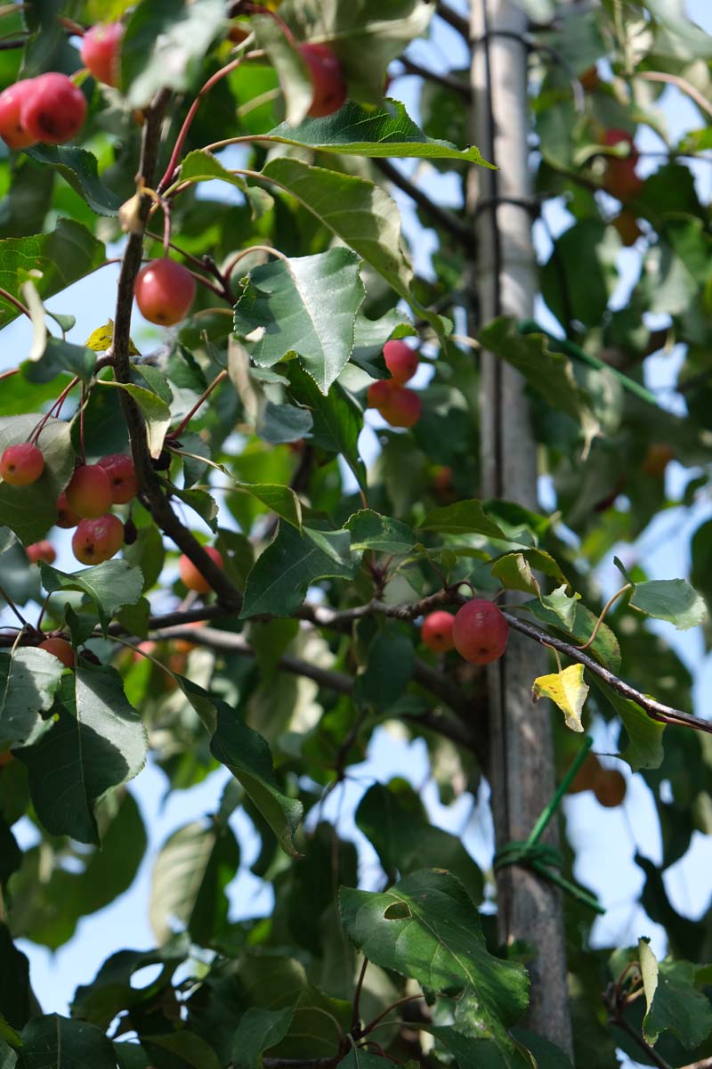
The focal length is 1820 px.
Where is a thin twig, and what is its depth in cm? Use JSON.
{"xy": [125, 376], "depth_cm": 59.2}
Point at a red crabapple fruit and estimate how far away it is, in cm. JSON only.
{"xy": [324, 79], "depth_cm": 52.2}
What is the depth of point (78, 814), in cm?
60.2
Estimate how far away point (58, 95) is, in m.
0.548
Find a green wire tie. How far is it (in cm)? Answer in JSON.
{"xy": [544, 851], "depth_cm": 72.7}
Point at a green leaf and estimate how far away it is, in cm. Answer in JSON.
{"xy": [371, 134], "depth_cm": 59.7}
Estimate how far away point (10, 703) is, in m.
0.596
